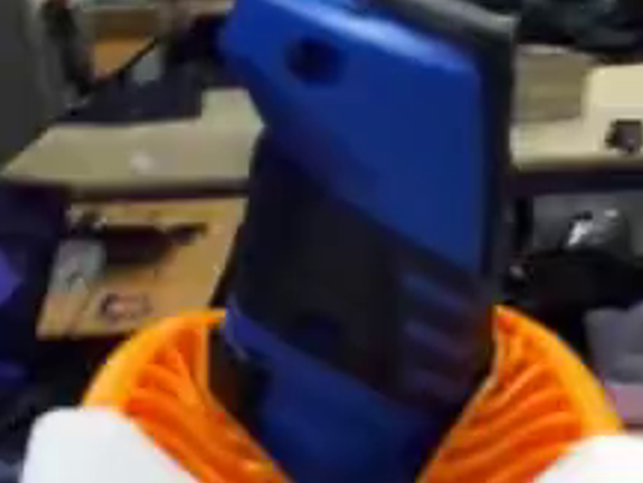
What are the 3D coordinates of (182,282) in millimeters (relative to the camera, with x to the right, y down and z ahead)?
(-191, 57, 1494)

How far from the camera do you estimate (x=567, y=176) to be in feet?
7.536

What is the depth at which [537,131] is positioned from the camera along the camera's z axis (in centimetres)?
251.3

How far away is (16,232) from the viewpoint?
107.4 centimetres

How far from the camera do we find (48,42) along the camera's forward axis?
3.157m

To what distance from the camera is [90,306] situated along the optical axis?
4.723 ft

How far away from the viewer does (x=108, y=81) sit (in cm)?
303.4

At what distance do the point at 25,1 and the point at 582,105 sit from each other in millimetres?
1616

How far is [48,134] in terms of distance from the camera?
232.5 cm

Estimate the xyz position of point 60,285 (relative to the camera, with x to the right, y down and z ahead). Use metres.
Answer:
(-0.363, 0.062, 1.515)

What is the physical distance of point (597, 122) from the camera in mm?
2518

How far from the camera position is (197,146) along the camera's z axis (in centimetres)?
217.2

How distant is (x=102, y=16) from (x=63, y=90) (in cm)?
68.3

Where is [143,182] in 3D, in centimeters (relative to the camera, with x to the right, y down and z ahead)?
(-32.1, -10.7, 196.1)
